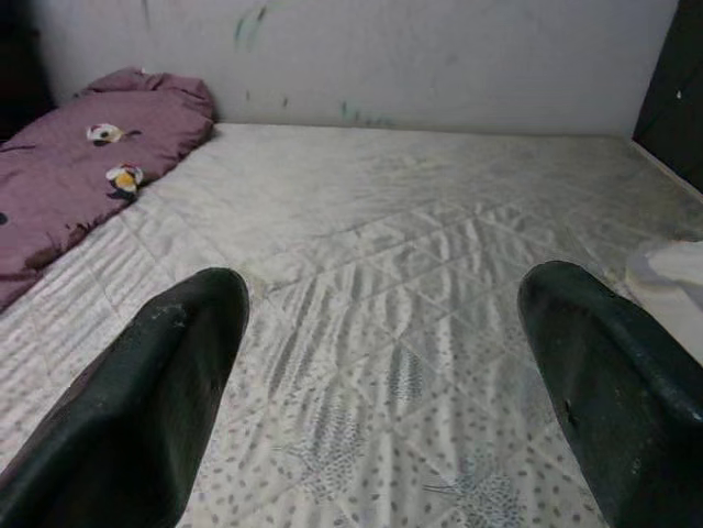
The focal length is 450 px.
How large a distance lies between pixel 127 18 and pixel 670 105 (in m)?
1.486

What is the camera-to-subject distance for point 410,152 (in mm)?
1186

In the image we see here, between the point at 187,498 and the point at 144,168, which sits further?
the point at 144,168

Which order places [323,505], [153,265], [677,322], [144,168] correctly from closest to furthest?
[323,505] → [677,322] → [153,265] → [144,168]

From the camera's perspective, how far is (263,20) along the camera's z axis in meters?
1.263

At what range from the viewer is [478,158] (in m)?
1.144

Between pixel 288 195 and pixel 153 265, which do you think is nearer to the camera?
pixel 153 265

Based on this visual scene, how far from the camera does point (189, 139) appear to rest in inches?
46.94

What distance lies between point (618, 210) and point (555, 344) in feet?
3.166

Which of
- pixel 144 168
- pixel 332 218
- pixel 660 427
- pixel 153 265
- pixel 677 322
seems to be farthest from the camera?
pixel 144 168

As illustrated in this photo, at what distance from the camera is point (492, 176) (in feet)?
3.440

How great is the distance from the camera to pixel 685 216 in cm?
88.4

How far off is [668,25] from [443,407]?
1.177 metres

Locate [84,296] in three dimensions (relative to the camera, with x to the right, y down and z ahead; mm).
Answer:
(-415, 52, 684)

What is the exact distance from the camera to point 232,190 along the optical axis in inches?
39.08

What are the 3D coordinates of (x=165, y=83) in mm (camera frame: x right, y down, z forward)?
(-568, -537, 1338)

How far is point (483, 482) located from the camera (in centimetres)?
43.4

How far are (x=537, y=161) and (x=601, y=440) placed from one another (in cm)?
116.9

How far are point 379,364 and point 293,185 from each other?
1.865ft

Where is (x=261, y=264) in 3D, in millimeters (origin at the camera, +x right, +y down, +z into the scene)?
(-155, 4, 750)

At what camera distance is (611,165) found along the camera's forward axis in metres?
1.098

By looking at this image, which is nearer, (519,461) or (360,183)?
(519,461)

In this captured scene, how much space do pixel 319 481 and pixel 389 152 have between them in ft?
3.000
